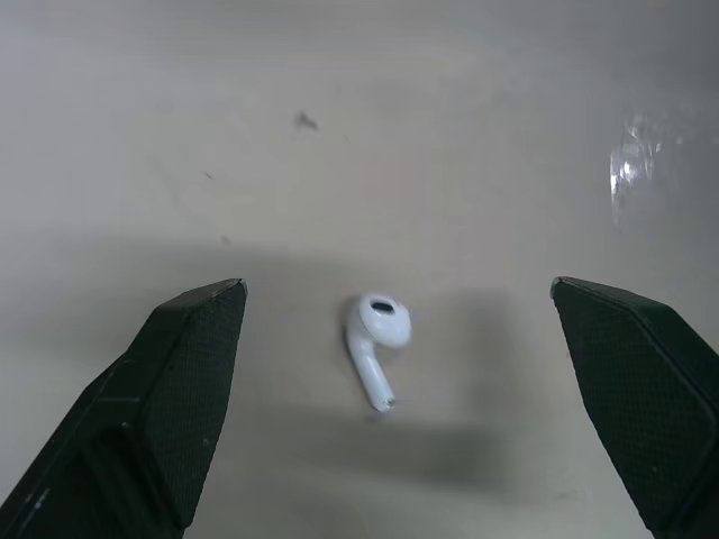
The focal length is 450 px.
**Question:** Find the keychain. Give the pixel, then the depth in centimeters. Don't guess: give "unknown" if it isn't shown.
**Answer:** unknown

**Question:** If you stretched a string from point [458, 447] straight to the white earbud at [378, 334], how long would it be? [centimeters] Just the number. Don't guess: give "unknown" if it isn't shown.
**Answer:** 3

